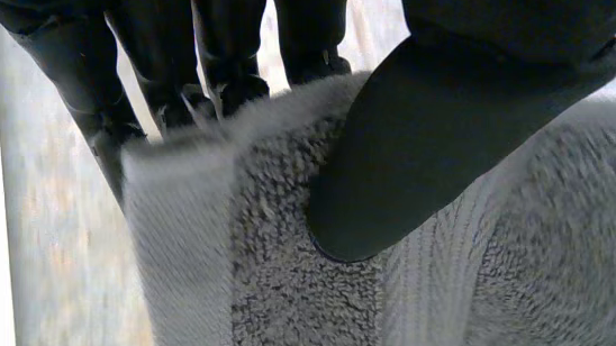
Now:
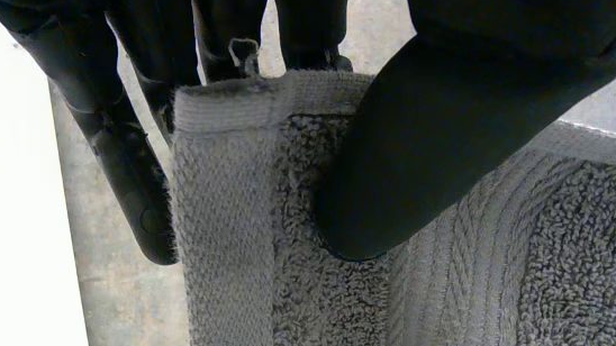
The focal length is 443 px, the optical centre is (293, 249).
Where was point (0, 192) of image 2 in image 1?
out of view
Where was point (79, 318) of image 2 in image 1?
out of view
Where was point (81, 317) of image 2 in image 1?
out of view
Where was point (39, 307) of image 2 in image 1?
out of view
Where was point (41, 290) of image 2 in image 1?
out of view
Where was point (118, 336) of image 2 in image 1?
out of view
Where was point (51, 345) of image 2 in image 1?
out of view
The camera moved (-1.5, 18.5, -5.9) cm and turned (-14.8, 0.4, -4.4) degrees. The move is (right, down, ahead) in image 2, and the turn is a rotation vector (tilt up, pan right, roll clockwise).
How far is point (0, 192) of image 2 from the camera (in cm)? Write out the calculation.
In image 1: out of view, so can't triangulate
Depth ≈ 52.0 cm
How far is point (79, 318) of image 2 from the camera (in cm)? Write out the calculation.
In image 1: out of view, so can't triangulate
Depth ≈ 67.3 cm
